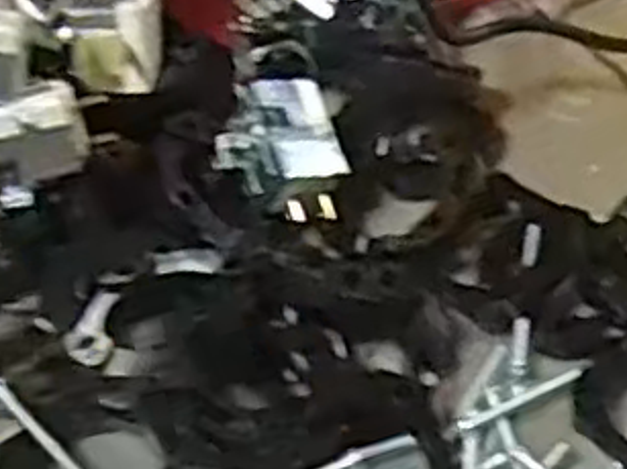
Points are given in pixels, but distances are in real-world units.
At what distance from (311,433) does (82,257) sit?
9.6 cm

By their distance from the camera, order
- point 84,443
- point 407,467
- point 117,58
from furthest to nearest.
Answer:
point 117,58, point 84,443, point 407,467

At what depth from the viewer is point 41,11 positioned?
432 mm

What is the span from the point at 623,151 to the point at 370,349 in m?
0.13

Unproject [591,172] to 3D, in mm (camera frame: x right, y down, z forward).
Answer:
(103, -23, 450)

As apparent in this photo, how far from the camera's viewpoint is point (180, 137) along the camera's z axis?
0.42m

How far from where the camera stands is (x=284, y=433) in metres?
0.36

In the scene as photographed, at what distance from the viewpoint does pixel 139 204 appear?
0.41 meters

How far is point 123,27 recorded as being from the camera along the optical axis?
0.42 m

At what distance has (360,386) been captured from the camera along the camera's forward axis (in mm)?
364

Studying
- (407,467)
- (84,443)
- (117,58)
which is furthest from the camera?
(117,58)

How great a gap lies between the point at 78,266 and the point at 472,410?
0.13 meters

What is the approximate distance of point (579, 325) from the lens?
0.39m

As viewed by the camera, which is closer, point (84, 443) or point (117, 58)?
point (84, 443)

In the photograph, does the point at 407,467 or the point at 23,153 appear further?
the point at 23,153

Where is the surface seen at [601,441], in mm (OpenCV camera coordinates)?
(86, 62, 357)

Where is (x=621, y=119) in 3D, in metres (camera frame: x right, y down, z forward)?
(0.119, -0.045, 0.467)

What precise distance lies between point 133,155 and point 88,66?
3.3 centimetres

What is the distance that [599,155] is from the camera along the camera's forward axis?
17.93 inches

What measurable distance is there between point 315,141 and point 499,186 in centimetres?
6.6

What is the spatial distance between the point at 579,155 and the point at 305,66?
109 millimetres

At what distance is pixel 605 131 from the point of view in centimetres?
46.4
